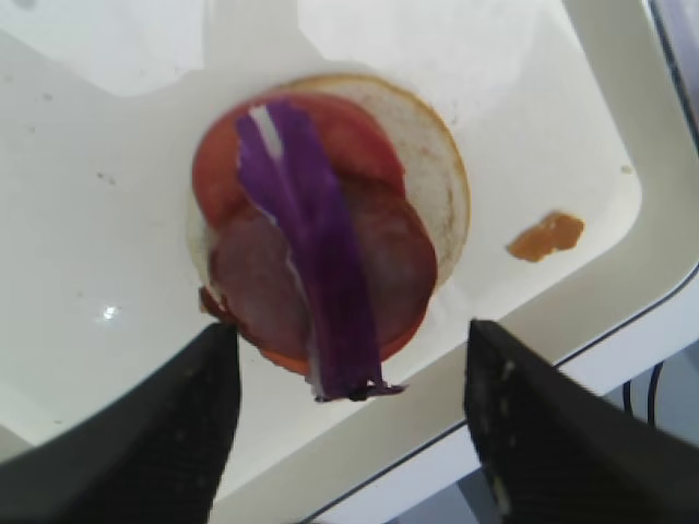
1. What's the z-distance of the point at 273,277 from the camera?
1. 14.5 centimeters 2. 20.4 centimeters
1
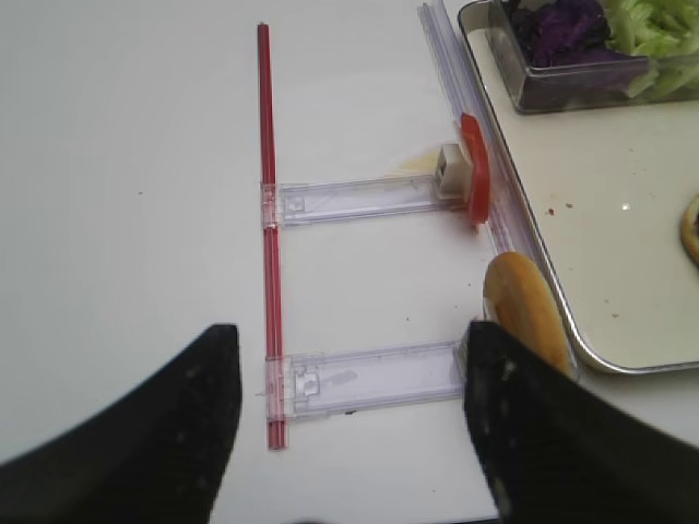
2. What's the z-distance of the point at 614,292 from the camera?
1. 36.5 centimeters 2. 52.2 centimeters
1
